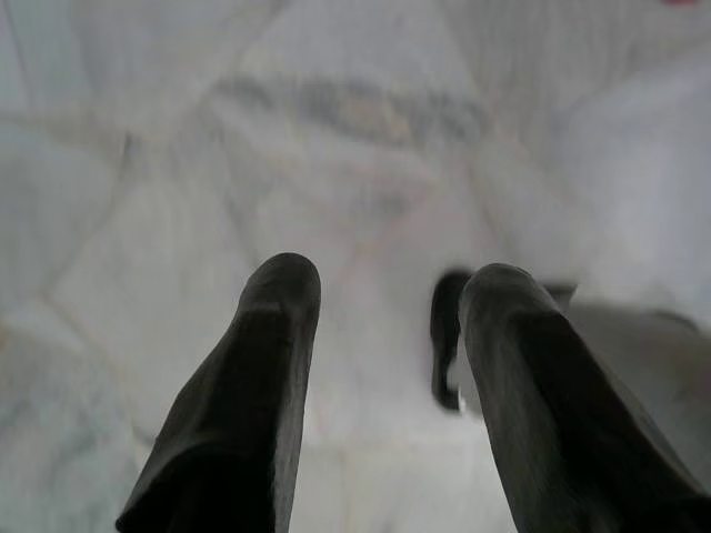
The distance from the camera to the spot at pixel (93, 289) is 68.6 cm.
Seen from the camera, the spot at pixel (224, 277) lies at a depth of 67.1 cm.
Looking through the camera, the spot at pixel (679, 288) is about 62.9 cm away.
The spot at pixel (148, 142) has a depth from the camera of 66.5 cm.
The range from the camera to the spot at pixel (456, 189) is 63.6 cm.
From the lens, the spot at pixel (346, 50) is about 63.1 cm away.
